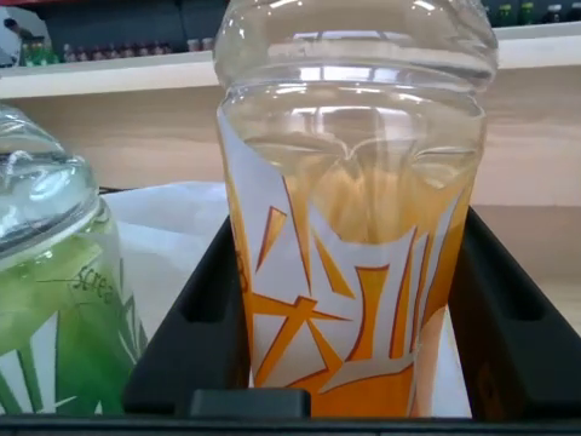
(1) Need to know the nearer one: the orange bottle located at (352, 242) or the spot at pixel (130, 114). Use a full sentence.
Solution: Between the orange bottle located at (352, 242) and the spot at pixel (130, 114), the one closer to the camera is the orange bottle located at (352, 242).
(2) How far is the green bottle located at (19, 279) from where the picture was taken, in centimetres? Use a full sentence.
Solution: The estimated depth of the green bottle located at (19, 279) from the camera is 10.3 cm.
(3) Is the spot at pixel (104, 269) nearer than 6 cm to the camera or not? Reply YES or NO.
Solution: NO
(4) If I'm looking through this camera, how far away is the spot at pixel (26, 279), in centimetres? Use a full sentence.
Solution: Along the camera's viewing axis, the spot at pixel (26, 279) is 10.4 cm out.
